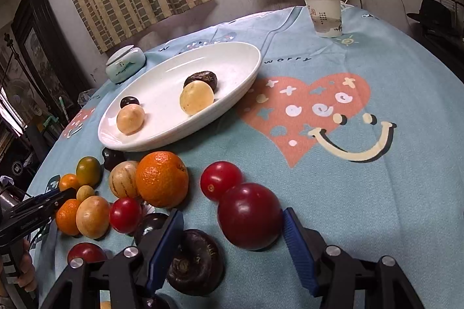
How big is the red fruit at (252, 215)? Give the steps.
Actual size ≈ 3.5 cm
Opposite edges: (221, 229), (279, 204)
Apparent size = √((279 - 221)² + (229 - 204)²) = 63 px
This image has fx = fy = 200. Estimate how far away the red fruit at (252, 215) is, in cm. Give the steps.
Depth = focal length × actual size / apparent size = 200 × 3.5 / 63 = 11.1 cm
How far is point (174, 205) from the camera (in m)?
0.15
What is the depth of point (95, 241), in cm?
16.3
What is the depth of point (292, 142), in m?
0.17
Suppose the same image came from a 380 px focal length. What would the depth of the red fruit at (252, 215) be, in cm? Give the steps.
Depth = focal length × actual size / apparent size = 380 × 3.5 / 63 = 21.1 cm
